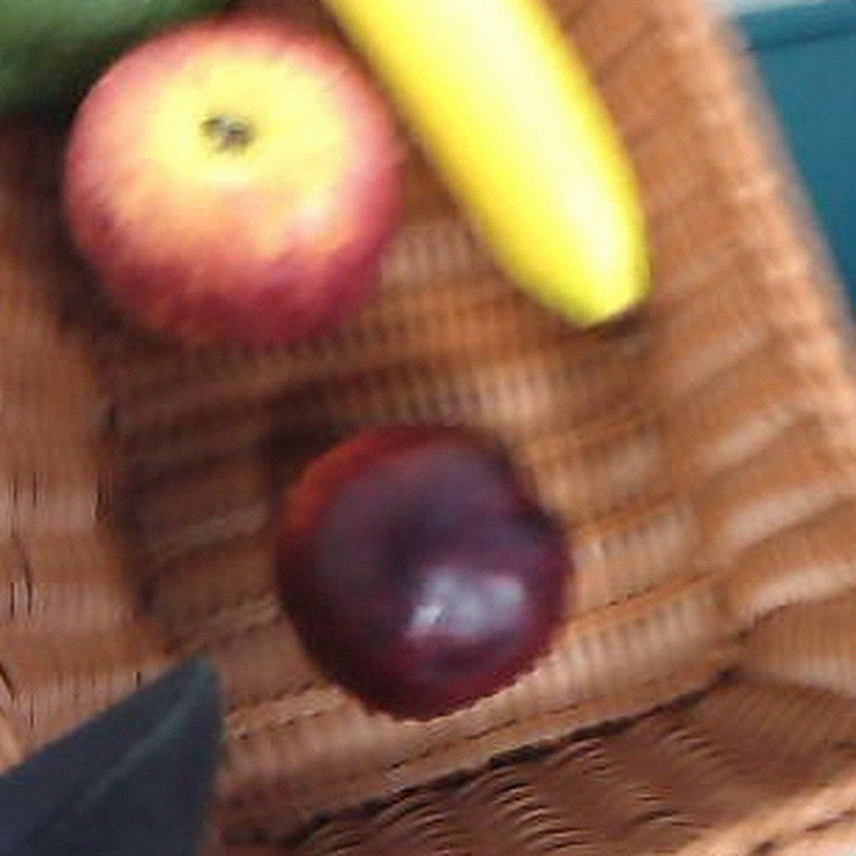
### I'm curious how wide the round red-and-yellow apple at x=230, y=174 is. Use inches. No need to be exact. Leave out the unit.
3

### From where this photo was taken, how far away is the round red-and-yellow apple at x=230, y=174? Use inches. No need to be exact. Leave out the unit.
10

